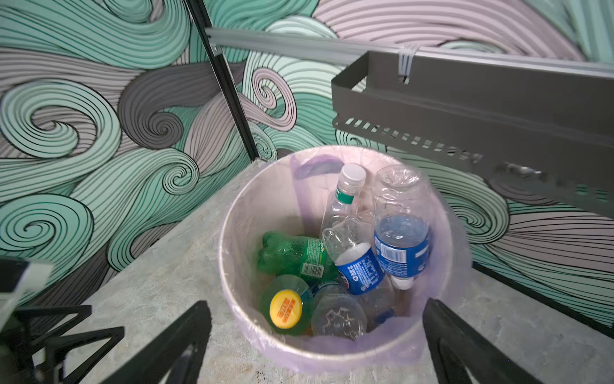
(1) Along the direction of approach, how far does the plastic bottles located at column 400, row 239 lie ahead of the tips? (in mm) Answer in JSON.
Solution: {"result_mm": 145}
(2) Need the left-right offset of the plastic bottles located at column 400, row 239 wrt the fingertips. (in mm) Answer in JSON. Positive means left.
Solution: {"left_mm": -106}
